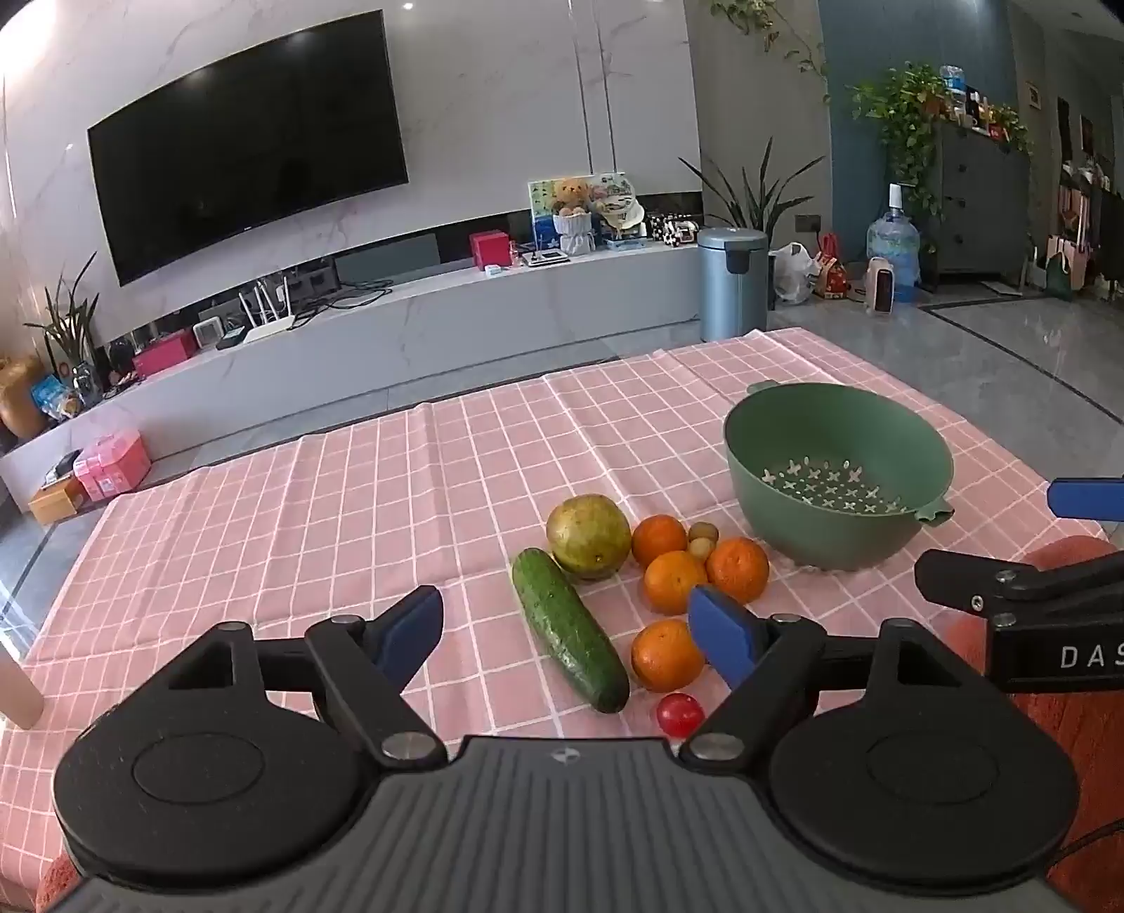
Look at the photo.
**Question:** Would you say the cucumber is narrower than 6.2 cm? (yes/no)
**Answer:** Yes.

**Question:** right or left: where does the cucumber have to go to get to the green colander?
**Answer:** right

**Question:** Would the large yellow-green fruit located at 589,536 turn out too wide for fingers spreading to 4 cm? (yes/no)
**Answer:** Yes.

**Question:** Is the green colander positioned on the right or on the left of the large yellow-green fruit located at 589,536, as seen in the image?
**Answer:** right

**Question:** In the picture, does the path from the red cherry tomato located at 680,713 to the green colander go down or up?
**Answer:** up

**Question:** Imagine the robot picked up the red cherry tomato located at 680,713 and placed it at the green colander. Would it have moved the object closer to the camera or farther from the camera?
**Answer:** farther

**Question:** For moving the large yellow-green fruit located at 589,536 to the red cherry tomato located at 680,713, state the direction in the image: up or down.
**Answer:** down

